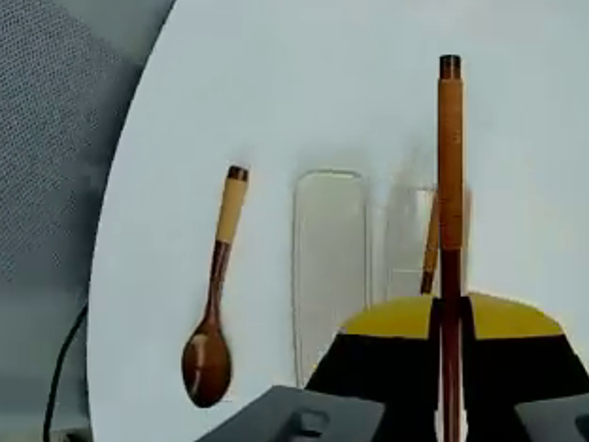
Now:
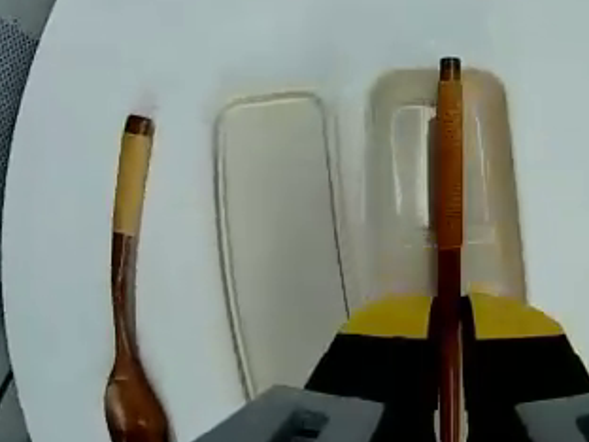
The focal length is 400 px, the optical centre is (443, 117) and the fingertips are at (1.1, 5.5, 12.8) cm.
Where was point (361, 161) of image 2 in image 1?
[386, 221]
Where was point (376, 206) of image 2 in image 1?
[393, 255]
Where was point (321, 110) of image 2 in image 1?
[363, 187]
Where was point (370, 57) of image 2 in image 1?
[397, 153]
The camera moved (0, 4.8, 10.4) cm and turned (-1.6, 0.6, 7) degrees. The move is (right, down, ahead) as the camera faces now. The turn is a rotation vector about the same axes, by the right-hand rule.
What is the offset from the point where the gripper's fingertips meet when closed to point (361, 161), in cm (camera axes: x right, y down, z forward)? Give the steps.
Same point in image 1: (386, 221)
Lens distortion: small
Corrected for the turn = (386, 221) rotated by (1.6, -0.6, -7) degrees = (395, 216)
Shift in y = 216 - 161 = 55 px
Pixels from centre = 216 - 117 = 99 px
Depth = (focal length · move down - pixels from centre · move ahead) / shift = (400 · 4.8 - 99 · 10.4) / 55 = (1920 - 1029.6) / 55 = 890.4 / 55 = 16.2 cm
Right of the camera = (x - centre x) · depth / focal length = (361 - 443) · 16.2 / 400 = -3.3 cm
Down from the camera = (y - centre y) · depth / focal length = (161 - 117) · 16.2 / 400 = 1.8 cm
From the fingertips = (right, down, depth) - fingertips = (-3.3, 1.8, 16.2) - (1.1, 5.5, 12.8) = (-4.4, -3.7, 3.4) cm
If I closed now, would that point be between the fingertips? no
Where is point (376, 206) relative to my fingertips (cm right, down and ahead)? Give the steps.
Same point in image 1: (393, 255)
Lens distortion: too large to triangulate
Depth by eye ≈ 15.0 cm
Right of the camera = (x - centre x) · depth / focal length = (376 - 443) · 15.0 / 400 = -2.5 cm
Down from the camera = (y - centre y) · depth / focal length = (206 - 117) · 15.0 / 400 = 3.3 cm
From the fingertips = (right, down, depth) - fingertips = (-2.5, 3.3, 15.0) - (1.1, 5.5, 12.8) = (-3.6, -2.2, 2.2) cm
If I closed now, would that point be between the fingertips? no
